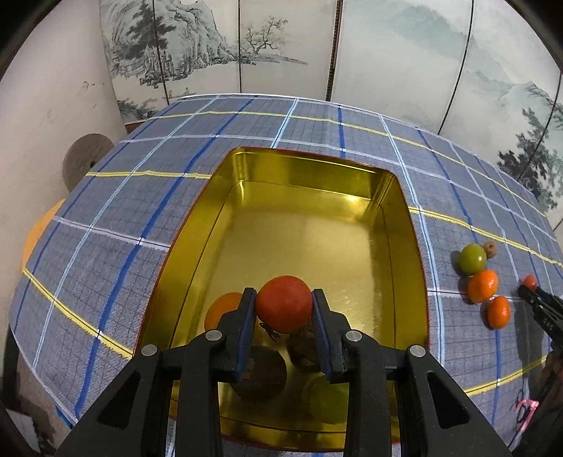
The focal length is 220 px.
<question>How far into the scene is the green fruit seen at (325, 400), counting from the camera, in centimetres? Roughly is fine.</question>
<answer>Approximately 10 cm.</answer>
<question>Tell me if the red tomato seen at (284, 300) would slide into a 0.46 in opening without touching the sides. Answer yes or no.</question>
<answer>No.</answer>
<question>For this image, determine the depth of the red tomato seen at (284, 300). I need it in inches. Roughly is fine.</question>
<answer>Somewhere near 4 in.</answer>
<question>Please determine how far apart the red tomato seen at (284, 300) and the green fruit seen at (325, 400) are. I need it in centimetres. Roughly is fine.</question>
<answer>Roughly 7 cm in a straight line.</answer>
